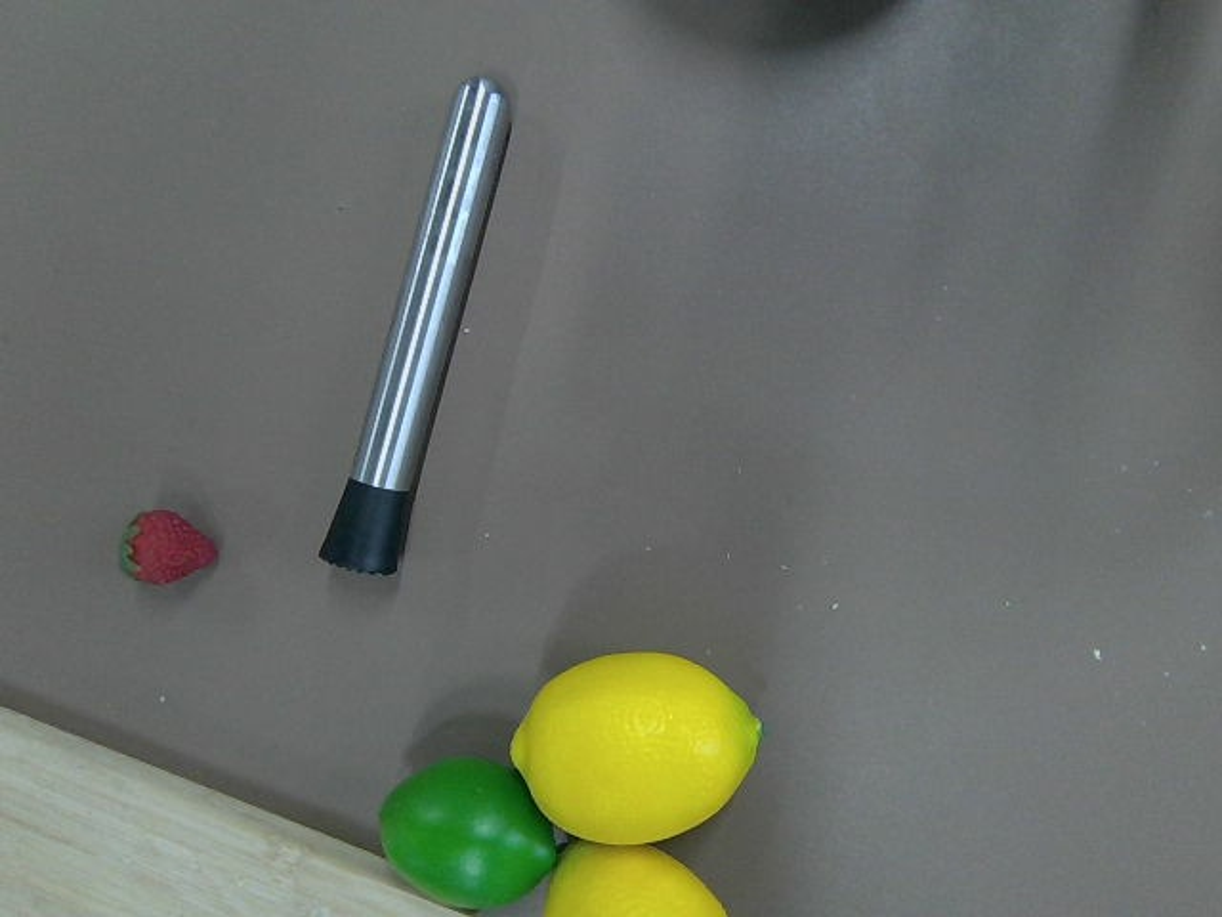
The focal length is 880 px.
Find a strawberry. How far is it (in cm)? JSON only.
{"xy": [163, 549], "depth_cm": 37.2}
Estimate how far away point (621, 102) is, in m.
0.366
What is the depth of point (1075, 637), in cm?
33.4
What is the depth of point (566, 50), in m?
0.370
